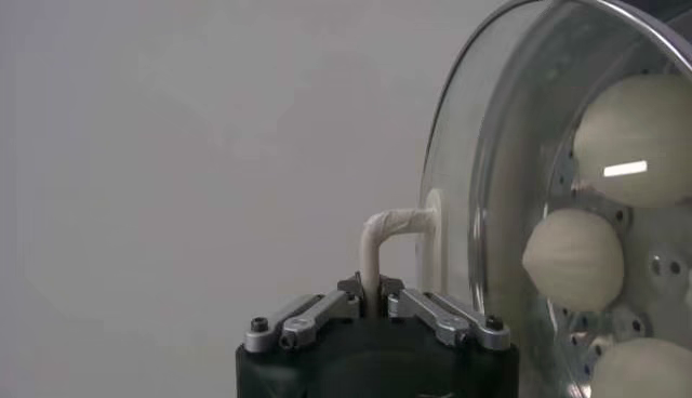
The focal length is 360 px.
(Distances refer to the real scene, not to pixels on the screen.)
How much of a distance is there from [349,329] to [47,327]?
1.744ft

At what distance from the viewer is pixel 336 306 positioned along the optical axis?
0.182m

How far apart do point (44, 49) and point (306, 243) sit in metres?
0.473

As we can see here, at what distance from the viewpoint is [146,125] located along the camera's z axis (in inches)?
19.98

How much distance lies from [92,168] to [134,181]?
6.3cm

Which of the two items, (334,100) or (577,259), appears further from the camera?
(334,100)

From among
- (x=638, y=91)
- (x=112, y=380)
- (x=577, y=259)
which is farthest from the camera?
(x=112, y=380)

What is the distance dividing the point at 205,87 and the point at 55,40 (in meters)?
0.228

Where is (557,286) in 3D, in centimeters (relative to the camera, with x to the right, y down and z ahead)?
(15.2, 6.2, 25.6)

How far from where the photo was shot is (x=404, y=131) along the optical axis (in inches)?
20.74

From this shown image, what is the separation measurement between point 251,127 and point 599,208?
0.428 m

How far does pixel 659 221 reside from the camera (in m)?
0.213

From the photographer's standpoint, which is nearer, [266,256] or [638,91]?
[638,91]

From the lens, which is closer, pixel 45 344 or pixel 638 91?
pixel 638 91

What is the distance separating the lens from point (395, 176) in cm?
52.0

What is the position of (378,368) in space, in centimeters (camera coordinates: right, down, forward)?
(1.2, 6.2, 13.2)

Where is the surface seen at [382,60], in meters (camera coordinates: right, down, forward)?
(0.052, -0.210, 0.533)

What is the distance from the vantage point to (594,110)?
0.212m

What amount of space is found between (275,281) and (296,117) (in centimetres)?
23.7

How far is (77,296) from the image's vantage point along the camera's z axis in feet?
1.590

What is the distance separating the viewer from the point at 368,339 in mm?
153

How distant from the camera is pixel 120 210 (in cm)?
49.6

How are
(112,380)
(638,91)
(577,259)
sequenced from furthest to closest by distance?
(112,380), (577,259), (638,91)
